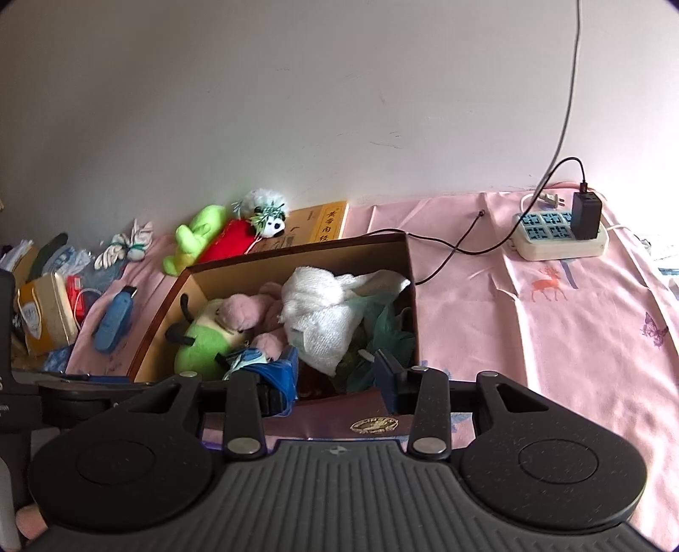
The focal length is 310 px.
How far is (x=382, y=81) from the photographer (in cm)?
49.2

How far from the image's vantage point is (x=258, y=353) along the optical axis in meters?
0.266

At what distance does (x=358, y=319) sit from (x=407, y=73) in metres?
0.445

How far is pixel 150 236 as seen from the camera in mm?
782

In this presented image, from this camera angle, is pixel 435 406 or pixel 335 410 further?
pixel 335 410

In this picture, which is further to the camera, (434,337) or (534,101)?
(534,101)

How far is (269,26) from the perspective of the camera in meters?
0.437

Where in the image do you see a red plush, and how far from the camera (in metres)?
[229, 246], 0.596 metres

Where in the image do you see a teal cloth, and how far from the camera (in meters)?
(391, 336), 0.281 meters

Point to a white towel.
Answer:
(323, 323)

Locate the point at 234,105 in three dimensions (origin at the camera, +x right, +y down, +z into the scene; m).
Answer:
(-0.213, -0.346, 0.549)

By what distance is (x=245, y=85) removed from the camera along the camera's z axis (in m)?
0.521

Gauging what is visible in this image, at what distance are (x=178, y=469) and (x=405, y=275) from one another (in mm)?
372

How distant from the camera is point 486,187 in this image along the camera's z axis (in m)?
0.593

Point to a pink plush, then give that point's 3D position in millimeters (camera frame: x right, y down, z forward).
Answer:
(246, 314), at (-100, 41, 327)

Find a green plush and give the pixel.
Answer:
(200, 344)

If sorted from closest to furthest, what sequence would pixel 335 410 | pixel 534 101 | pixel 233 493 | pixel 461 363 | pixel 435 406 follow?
pixel 233 493 → pixel 435 406 → pixel 335 410 → pixel 461 363 → pixel 534 101

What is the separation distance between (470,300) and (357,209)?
1.109ft

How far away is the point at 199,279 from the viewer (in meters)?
0.446

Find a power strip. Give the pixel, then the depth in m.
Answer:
(556, 238), 0.398 m

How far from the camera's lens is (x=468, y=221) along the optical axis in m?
0.536

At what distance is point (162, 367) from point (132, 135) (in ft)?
1.975

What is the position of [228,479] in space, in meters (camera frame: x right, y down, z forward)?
(-0.020, 0.036, 0.046)
